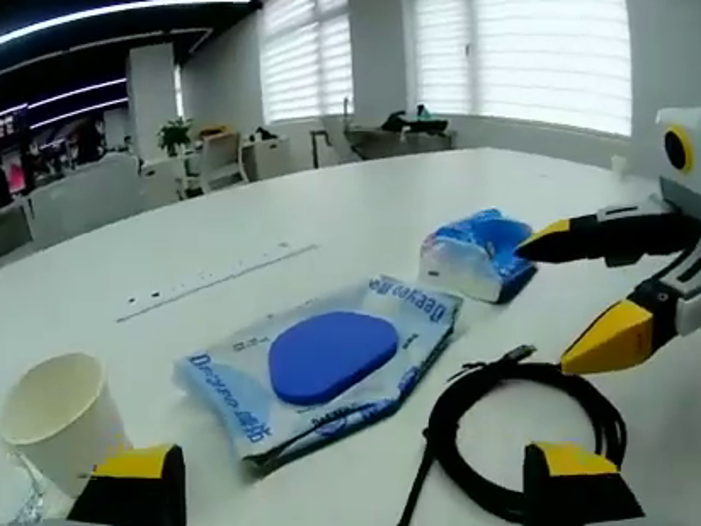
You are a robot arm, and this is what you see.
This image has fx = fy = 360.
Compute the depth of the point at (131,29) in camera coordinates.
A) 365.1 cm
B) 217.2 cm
A
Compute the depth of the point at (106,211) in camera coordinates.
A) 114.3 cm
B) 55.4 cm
A
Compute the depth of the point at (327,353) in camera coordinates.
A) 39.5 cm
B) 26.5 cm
B
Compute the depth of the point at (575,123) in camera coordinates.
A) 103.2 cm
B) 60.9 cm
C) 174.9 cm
C
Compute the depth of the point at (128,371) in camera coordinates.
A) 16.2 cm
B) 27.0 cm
B
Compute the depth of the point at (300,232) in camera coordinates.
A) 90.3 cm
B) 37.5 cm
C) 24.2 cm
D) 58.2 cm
D
